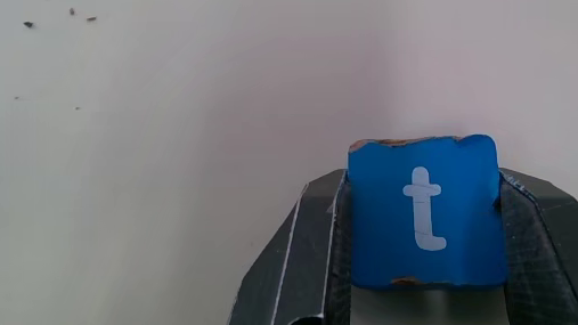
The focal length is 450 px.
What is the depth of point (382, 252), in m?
0.093
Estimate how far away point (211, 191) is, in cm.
10.9
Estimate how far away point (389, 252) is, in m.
0.093
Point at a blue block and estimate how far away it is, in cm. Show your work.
Position in the image: (428, 228)
Edges: (424, 139), (430, 286)
Size in pixels = sqrt((430 - 424)**2 + (286 - 139)**2) = 147 px
Real size ~ 3.1 cm
Distance = focal length * real size / size in pixels = 450 * 3.1 / 147 = 9.5 cm
